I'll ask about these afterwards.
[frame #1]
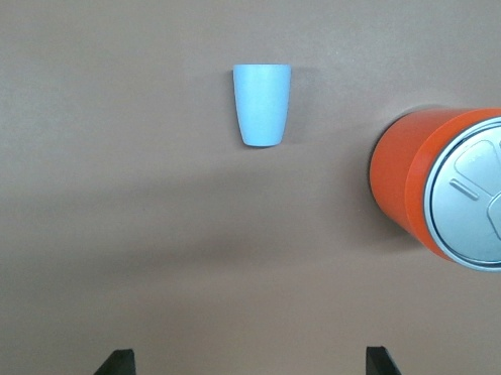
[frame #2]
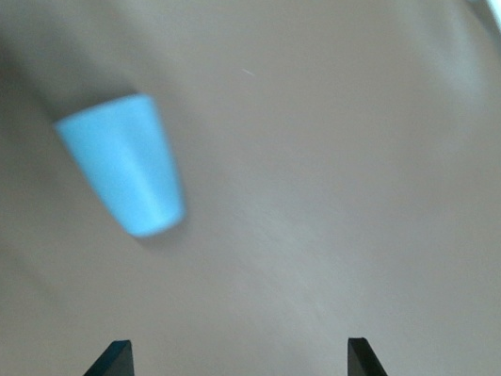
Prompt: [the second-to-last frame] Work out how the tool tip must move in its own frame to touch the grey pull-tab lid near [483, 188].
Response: 8.8 inches right, 2.2 inches up and 9.4 inches forward

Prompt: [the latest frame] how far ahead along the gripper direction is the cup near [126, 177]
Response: 6.4 inches

